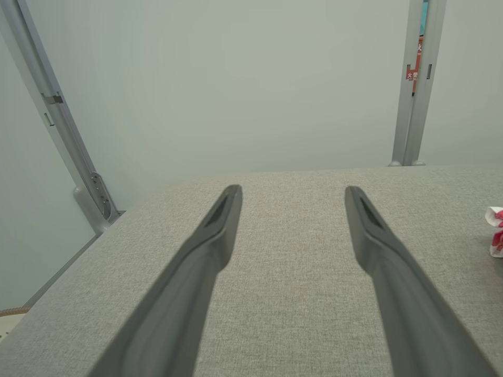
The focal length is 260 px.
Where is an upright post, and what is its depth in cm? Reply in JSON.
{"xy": [416, 104], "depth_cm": 66.7}
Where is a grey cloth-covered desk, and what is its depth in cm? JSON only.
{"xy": [288, 313], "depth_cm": 21.9}
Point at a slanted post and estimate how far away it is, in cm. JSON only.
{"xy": [52, 104], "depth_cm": 71.4}
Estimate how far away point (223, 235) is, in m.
0.085
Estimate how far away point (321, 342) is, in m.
0.197
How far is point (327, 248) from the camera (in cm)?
27.7
